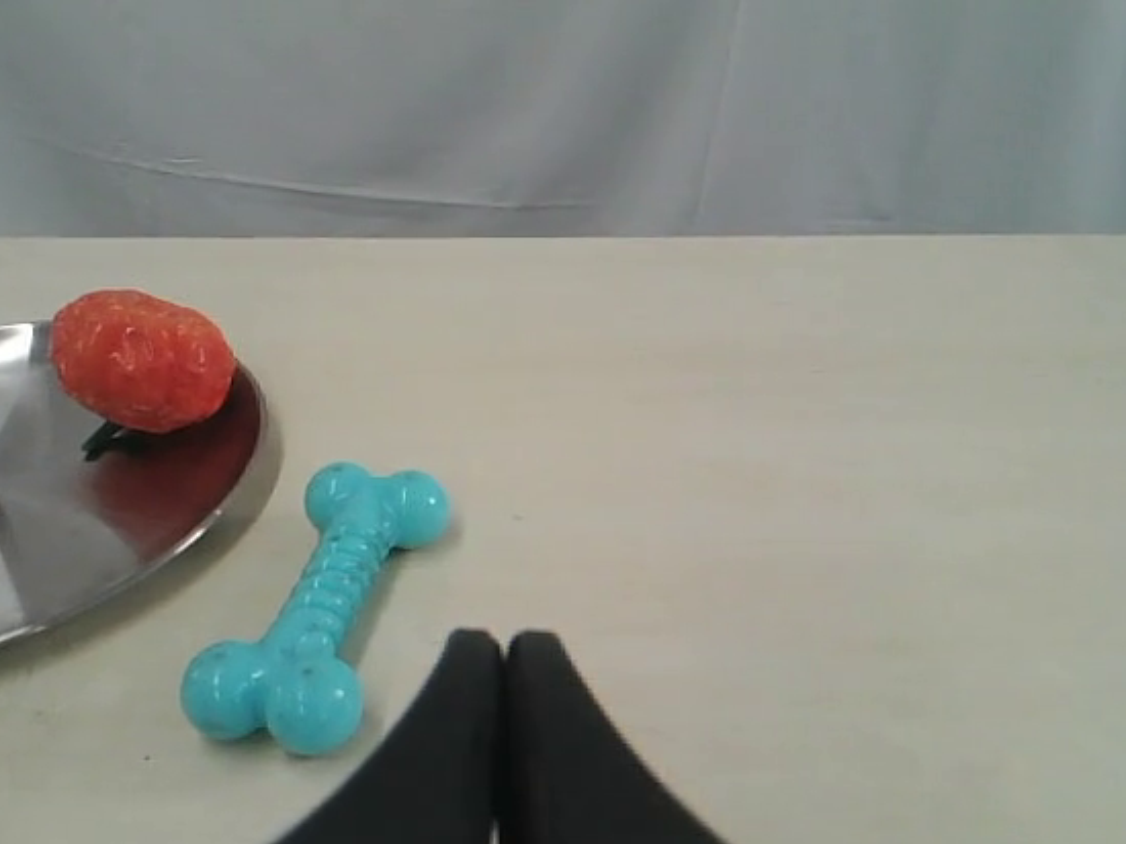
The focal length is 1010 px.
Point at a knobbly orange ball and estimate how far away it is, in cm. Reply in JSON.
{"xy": [144, 359], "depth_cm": 45.3}
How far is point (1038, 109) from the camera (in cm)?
101.5
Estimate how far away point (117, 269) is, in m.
0.683
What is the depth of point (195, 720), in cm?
32.6
